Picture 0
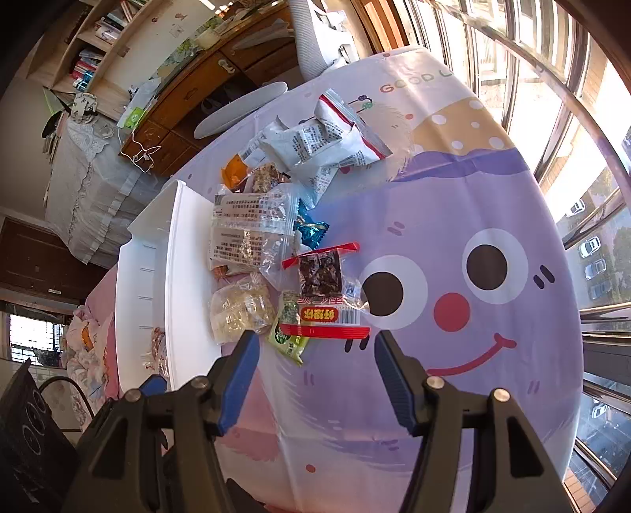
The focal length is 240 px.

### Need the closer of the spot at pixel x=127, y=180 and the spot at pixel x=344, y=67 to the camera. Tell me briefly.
That would be the spot at pixel x=344, y=67.

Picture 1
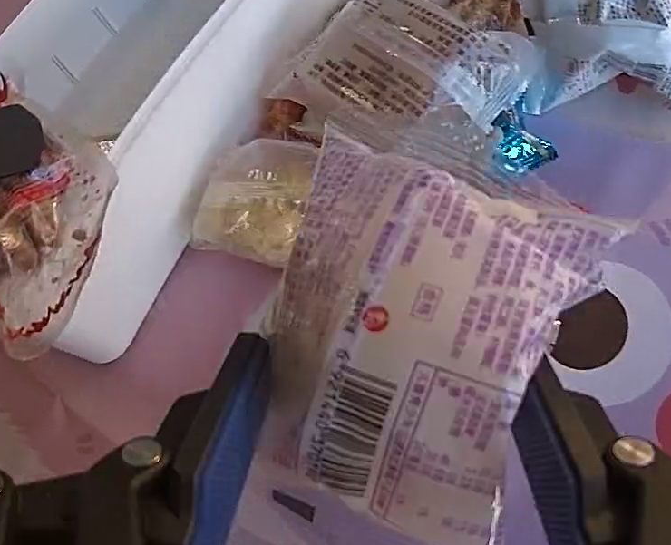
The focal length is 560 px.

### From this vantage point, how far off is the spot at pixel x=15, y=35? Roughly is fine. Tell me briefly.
It's 38 cm away.

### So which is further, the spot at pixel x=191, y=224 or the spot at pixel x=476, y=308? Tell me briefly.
The spot at pixel x=191, y=224 sits farther back.

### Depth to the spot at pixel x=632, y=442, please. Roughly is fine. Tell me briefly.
About 8 cm.

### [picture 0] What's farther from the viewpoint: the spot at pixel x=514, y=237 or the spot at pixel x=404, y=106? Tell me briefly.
the spot at pixel x=404, y=106

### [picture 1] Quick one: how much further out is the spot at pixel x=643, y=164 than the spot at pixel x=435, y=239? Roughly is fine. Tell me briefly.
Around 15 cm, I think.

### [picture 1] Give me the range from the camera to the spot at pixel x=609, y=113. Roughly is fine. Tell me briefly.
Looks like 27 cm.

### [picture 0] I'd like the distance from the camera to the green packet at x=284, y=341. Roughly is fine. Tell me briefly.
About 23 cm.

